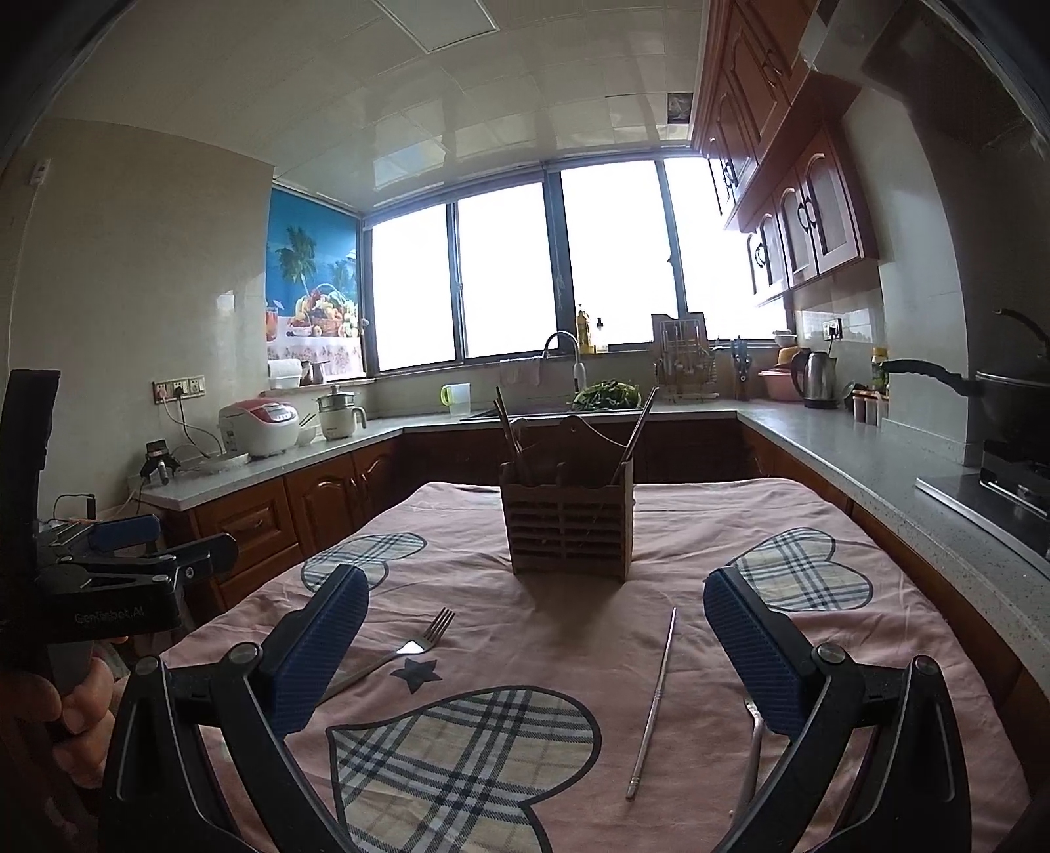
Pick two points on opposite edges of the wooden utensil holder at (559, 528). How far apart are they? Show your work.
Real span: about 14.9 cm
Edges: (506, 523), (633, 520)
Apparent span = sqrt((633 - 506)^2 + (523 - 520)^2) = 127 px
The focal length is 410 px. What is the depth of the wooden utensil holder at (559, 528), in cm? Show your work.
Distance = focal length * real span / apparent span = 410 * 14.9 / 127 = 48.1 cm
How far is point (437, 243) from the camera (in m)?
2.326
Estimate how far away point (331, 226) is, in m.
2.076
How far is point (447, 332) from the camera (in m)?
2.429
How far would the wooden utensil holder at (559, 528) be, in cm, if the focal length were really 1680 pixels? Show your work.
Distance = focal length * real span / apparent span = 1680 * 14.9 / 127 = 197.1 cm
